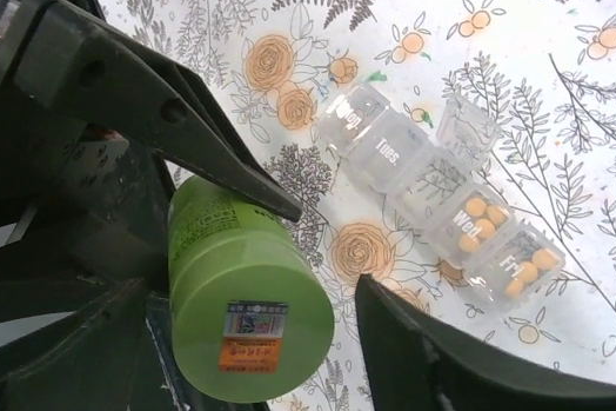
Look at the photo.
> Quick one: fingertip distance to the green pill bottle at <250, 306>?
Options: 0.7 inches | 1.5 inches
0.7 inches
